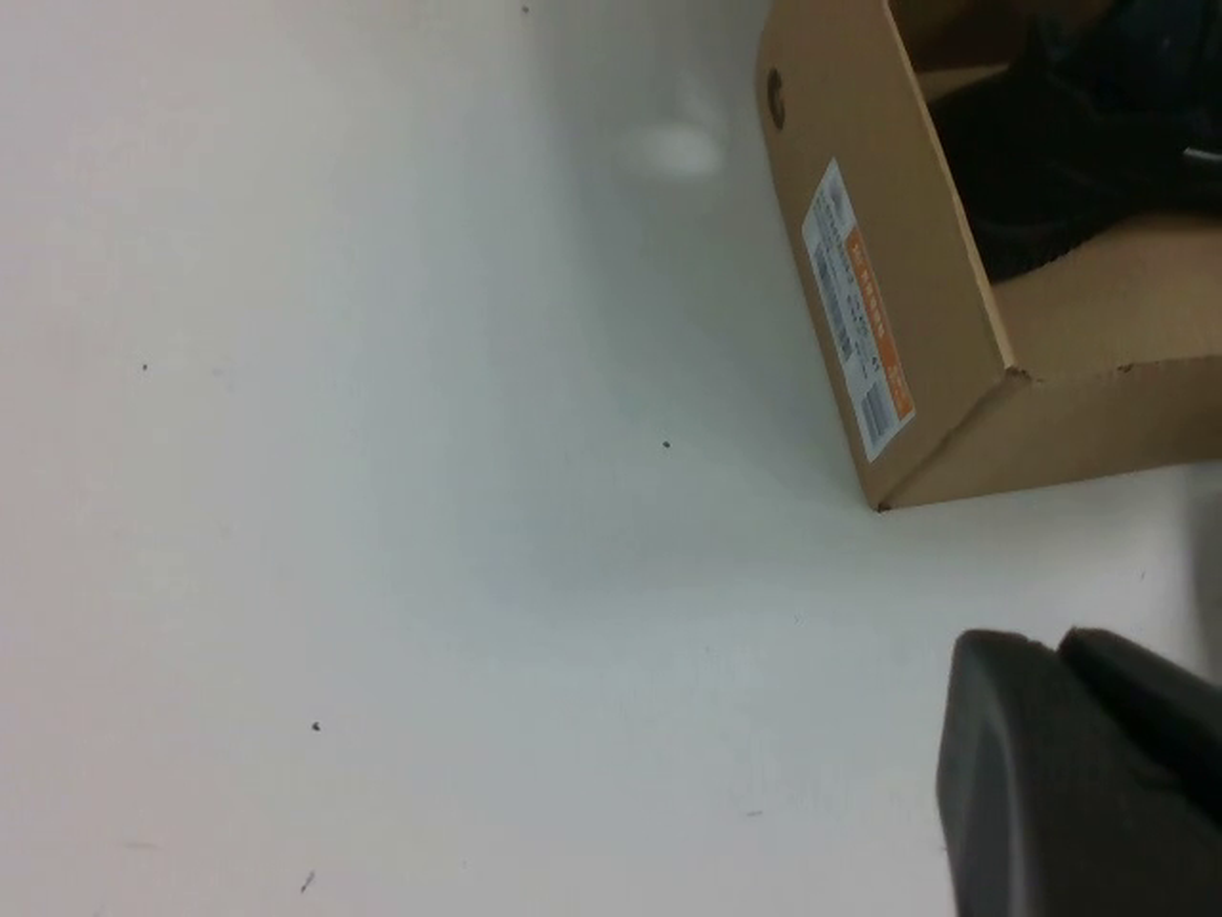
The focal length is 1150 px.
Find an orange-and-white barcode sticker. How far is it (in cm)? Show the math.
Pixel: (881, 396)
Opposite edges: (819, 185), (892, 438)
Size in pixels = sqrt((892 - 819)^2 + (438 - 185)^2) = 263 px
True size: about 10.7 cm
Distance = focal length * true size / size in pixels = 1150 * 10.7 / 263 = 46.8 cm
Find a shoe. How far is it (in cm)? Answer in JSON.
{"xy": [1096, 132], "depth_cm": 43.0}
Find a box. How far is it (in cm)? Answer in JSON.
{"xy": [1093, 400], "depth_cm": 37.0}
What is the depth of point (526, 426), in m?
0.464
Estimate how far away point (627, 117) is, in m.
0.524
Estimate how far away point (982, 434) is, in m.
0.384
